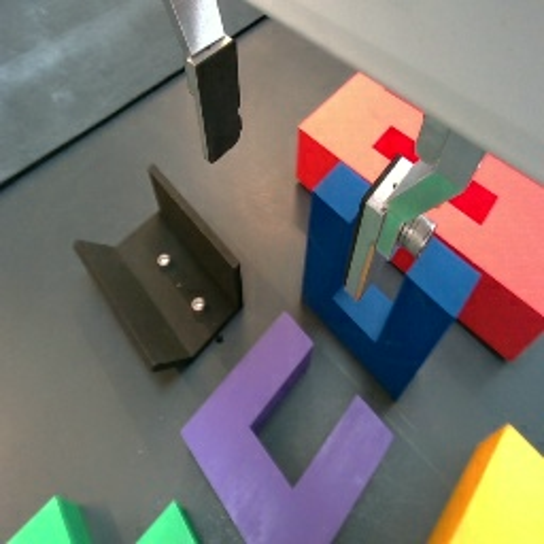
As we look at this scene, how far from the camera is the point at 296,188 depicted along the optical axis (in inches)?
13.98

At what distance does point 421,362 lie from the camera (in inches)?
8.24

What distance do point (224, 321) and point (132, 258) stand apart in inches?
4.04

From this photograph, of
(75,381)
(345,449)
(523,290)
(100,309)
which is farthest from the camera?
(100,309)

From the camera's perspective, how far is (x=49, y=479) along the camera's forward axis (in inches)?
9.18

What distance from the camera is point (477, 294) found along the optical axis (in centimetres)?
25.5

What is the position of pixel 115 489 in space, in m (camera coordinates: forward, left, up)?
(0.230, 0.105, -0.115)

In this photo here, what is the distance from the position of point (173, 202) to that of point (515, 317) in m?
0.277

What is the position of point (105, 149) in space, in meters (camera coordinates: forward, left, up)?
(0.387, 0.189, 0.107)

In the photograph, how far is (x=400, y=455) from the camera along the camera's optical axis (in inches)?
9.34

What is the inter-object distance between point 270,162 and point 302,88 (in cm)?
11.8

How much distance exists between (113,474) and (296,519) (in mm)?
132

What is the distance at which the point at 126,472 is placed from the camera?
0.769ft

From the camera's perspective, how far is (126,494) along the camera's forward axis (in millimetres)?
228

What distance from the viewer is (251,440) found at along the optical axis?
8.45 inches

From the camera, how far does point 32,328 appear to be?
11.23 inches

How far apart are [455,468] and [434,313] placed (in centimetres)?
11.0

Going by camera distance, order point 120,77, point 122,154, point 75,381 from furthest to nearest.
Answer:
point 120,77, point 122,154, point 75,381

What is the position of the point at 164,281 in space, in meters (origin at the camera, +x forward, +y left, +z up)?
(0.297, 0.091, -0.007)

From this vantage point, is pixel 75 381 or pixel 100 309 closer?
pixel 75 381

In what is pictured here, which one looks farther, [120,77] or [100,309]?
[120,77]

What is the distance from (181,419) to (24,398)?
0.417 feet

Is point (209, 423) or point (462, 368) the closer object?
point (209, 423)
